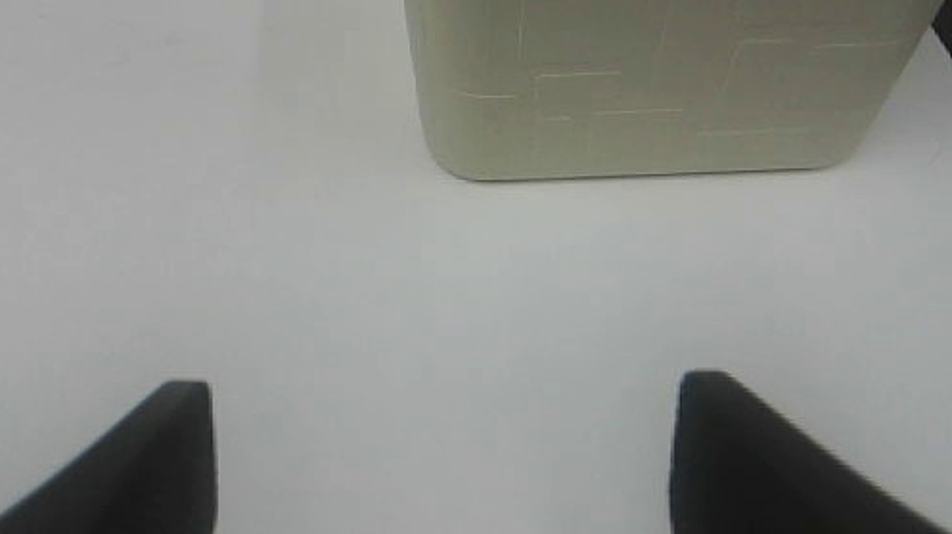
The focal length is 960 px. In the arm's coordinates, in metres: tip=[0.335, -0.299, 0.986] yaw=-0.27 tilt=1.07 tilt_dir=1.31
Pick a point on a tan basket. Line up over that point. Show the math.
Tan basket: pixel (688, 20)
Spot straight below the gripper: below the image
Gap right in the image ≈ 0.103 m
Gap up in the image ≈ 0.246 m
Image right, in the arm's axes = (cos(yaw), sin(yaw)) = (cos(-0.27), sin(-0.27)) = (0.964, -0.267)
Image up, in the arm's axes = (-sin(yaw), cos(yaw)) = (0.267, 0.964)
Move = gap right * image right + gap up * image up = 0.103 * (0.964, -0.267) + 0.246 * (0.267, 0.964) = (0.165, 0.210) m
Goal = tip + move = (0.335, -0.299) + (0.165, 0.210) = (0.500, -0.089) m
Distance to move = sqrt(0.165^2 + 0.210^2) = 0.267 m
Lined up before moving (within 0.02 m)? 0.267 >= 0.02, so no
